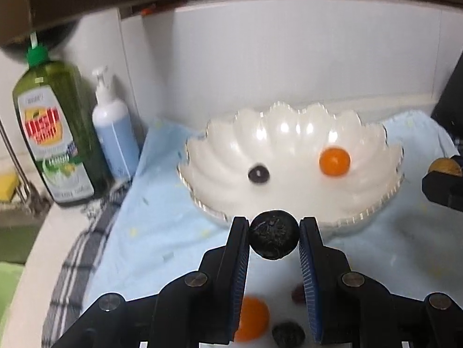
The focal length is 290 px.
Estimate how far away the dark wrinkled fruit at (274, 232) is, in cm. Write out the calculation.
Actual size ≈ 2.1 cm
Opposite edges: (274, 210), (274, 260)
Apparent size = 260 - 210 = 50 px
Distance = focal length * actual size / apparent size = 290 * 2.1 / 50 = 12.2 cm
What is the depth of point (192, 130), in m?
0.468
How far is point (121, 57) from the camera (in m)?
0.389
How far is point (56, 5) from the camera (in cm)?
13.4
